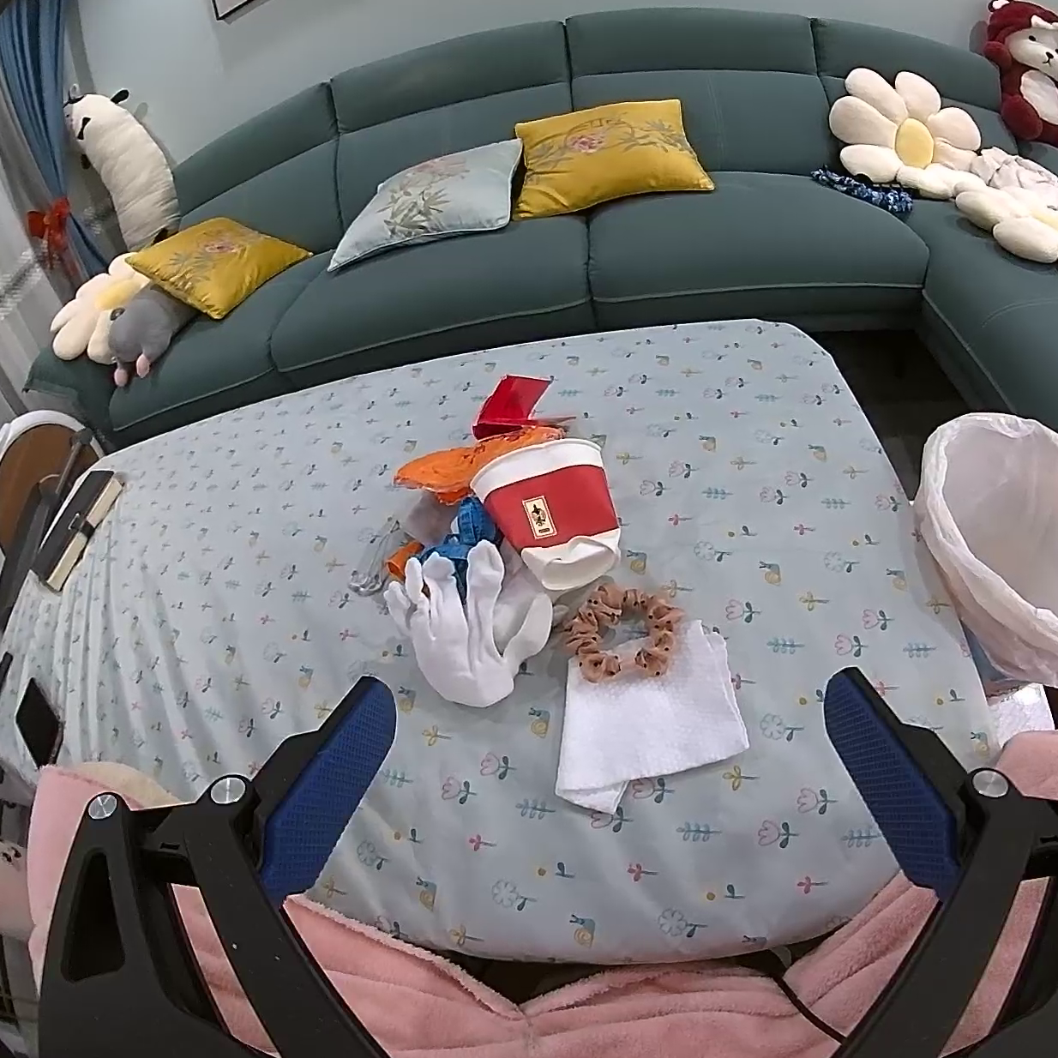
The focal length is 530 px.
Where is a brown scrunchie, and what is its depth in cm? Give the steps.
Position in the image: (610, 604)
Opposite edges: (567, 624), (672, 650)
Span in the image = sqrt((672 - 567)**2 + (650 - 624)**2) = 108 px
Real span ~ 7.0 cm
Depth = focal length * real span / span in the image = 530 * 7.0 / 108 = 34.4 cm
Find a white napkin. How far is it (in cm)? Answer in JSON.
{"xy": [629, 728], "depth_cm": 30.2}
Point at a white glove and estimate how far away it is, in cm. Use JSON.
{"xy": [463, 666], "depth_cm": 31.1}
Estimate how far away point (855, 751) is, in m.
0.095
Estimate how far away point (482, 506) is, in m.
0.341
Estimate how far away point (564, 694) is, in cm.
33.1
